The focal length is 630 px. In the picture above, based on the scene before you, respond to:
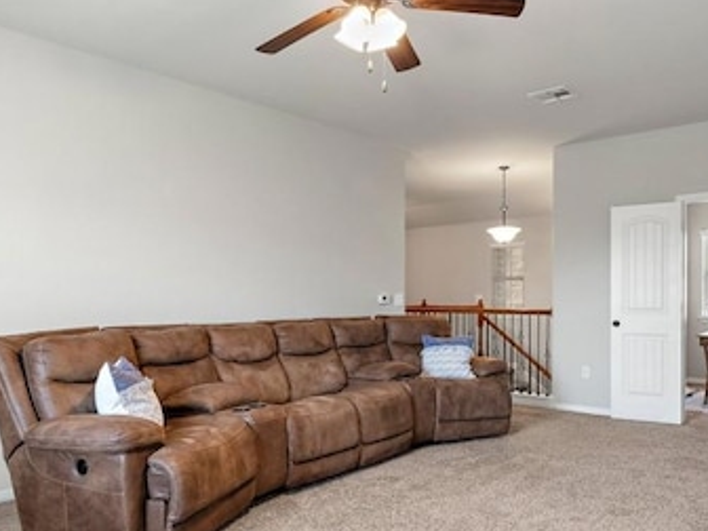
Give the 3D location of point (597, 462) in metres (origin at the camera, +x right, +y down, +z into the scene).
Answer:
(1.65, 1.34, 4.17)

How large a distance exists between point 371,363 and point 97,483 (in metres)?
2.72

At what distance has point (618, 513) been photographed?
3.16 metres

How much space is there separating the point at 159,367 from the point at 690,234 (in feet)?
25.3

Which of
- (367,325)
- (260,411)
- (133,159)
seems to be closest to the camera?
(260,411)

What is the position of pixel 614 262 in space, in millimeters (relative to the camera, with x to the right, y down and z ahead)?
(2446, -17, 5923)

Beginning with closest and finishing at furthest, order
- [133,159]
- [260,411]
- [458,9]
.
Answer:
1. [458,9]
2. [260,411]
3. [133,159]

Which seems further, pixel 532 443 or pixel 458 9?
pixel 532 443

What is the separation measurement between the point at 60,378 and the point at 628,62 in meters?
3.88

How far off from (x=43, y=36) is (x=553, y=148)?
4700mm

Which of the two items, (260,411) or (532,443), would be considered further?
(532,443)

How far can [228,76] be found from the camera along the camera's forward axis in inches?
179

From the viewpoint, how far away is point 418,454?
4.43m

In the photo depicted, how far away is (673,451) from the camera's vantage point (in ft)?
14.7

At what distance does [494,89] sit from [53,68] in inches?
116

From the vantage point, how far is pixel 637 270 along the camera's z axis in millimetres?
5810

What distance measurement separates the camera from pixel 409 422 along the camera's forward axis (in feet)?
14.6

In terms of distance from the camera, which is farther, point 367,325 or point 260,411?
point 367,325

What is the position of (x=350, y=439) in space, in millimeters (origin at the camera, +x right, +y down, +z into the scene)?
(-19, 1099, 3906)

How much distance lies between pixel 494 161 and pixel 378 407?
3.87 metres

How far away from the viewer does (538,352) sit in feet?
26.0

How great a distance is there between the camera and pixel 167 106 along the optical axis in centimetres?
452

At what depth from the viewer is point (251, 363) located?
4311 millimetres
